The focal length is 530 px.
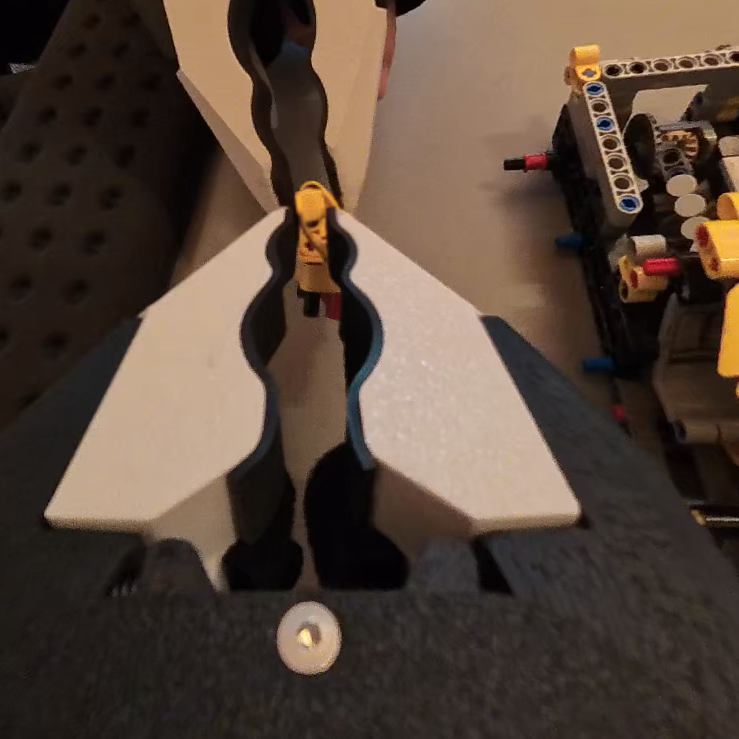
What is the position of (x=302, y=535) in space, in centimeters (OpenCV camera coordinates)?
(-2.3, 5.1, 18.5)

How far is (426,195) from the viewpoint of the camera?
21.8 centimetres

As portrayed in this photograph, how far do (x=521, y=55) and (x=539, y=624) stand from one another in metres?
0.256

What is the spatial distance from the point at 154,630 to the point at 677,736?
0.045 m

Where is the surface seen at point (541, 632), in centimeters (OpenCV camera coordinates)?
(1.5, 2.3, 5.7)

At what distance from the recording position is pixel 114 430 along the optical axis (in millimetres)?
74

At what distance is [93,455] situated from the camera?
0.234 feet

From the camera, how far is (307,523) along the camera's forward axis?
0.183m

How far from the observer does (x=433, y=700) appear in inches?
2.07

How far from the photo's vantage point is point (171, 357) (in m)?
0.085

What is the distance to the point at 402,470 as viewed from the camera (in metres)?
0.073

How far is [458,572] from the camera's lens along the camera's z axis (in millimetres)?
64

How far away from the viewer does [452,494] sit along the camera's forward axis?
2.82 inches

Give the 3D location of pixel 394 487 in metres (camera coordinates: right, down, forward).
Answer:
(0.002, 0.014, 0.073)
